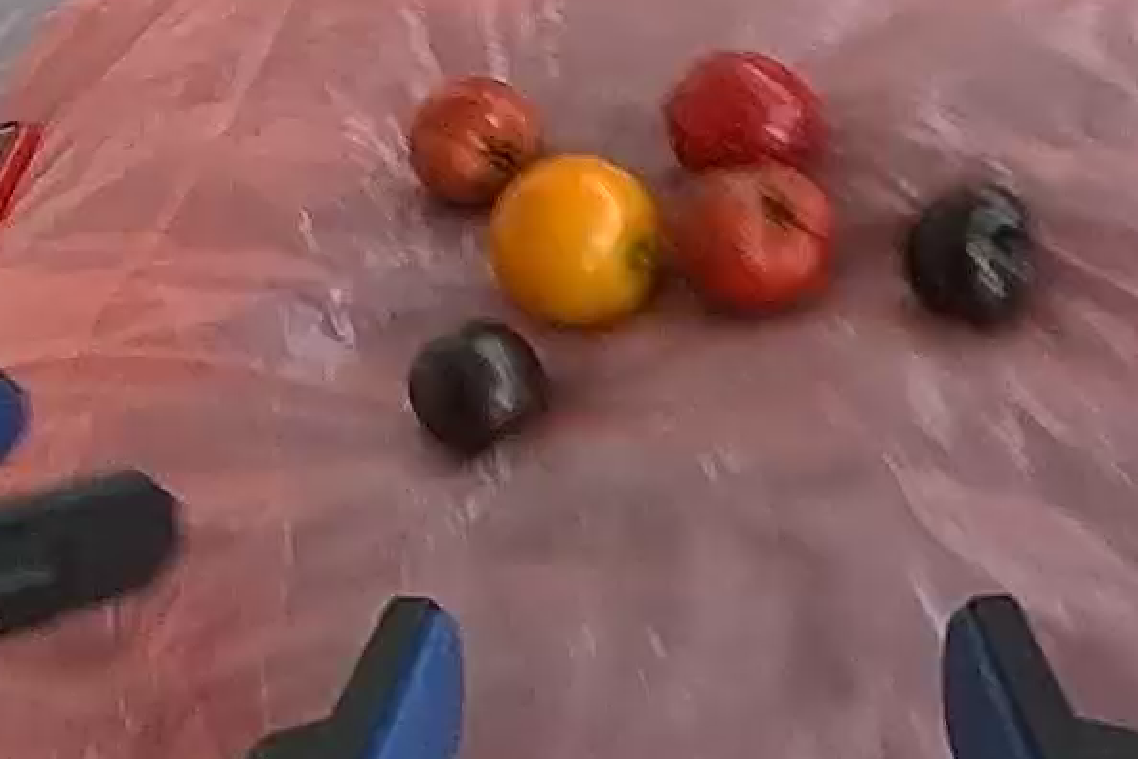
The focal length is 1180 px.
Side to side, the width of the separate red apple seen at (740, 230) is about 1.4 inches.
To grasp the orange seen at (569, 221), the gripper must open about 1.5 inches.
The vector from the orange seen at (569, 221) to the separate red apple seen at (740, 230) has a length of 1.5 inches.
